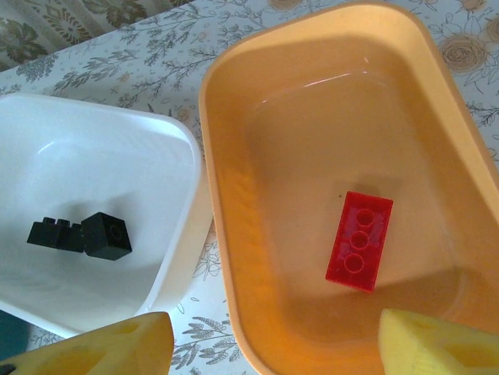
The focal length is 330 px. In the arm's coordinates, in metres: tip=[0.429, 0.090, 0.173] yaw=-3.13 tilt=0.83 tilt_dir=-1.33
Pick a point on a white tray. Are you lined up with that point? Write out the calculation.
White tray: pixel (77, 159)
Spot straight below the gripper: (326, 325)
Error right in the picture ≈ -0.237 m
Error up in the picture ≈ 0.161 m
Picture right, in the arm's axes = (cos(yaw), sin(yaw)) = (cos(-3.13), sin(-3.13)) = (-1.000, -0.012)
Picture up, in the arm's axes = (-sin(yaw), cos(yaw)) = (0.012, -1.000)
Move = error right · picture right + error up · picture up = -0.237 · (-1.000, -0.012) + 0.161 · (0.012, -1.000) = (0.239, -0.158) m
New position = tip + move = (0.429, 0.090) + (0.239, -0.158) = (0.668, -0.068) m
Length of the move = √(0.239² + (-0.158)²) = 0.287 m
Lined up (within 0.02 m)? 0.287 ≥ 0.02, so no
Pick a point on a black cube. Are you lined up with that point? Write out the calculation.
Black cube: pixel (105, 235)
Spot straight below the gripper: (326, 325)
Error right in the picture ≈ -0.166 m
Error up in the picture ≈ 0.070 m
Picture right, in the arm's axes = (cos(yaw), sin(yaw)) = (cos(-3.13), sin(-3.13)) = (-1.000, -0.012)
Picture up, in the arm's axes = (-sin(yaw), cos(yaw)) = (0.012, -1.000)
Move = error right · picture right + error up · picture up = -0.166 · (-1.000, -0.012) + 0.070 · (0.012, -1.000) = (0.167, -0.068) m
New position = tip + move = (0.429, 0.090) + (0.167, -0.068) = (0.596, 0.022) m
Length of the move = √(0.167² + (-0.068)²) = 0.180 m
Lined up (within 0.02 m)? 0.180 ≥ 0.02, so no
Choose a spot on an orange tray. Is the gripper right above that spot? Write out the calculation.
Orange tray: pixel (337, 101)
Spot straight below the gripper: (326, 325)
Error right in the picture ≈ 0.025 m
Error up in the picture ≈ 0.179 m
Picture right, in the arm's axes = (cos(yaw), sin(yaw)) = (cos(-3.13), sin(-3.13)) = (-1.000, -0.012)
Picture up, in the arm's axes = (-sin(yaw), cos(yaw)) = (0.012, -1.000)
Move = error right · picture right + error up · picture up = 0.025 · (-1.000, -0.012) + 0.179 · (0.012, -1.000) = (-0.023, -0.179) m
New position = tip + move = (0.429, 0.090) + (-0.023, -0.179) = (0.406, -0.089) m
Length of the move = √((-0.023)² + (-0.179)²) = 0.180 m
Lined up (within 0.02 m)? 0.180 ≥ 0.02, so no
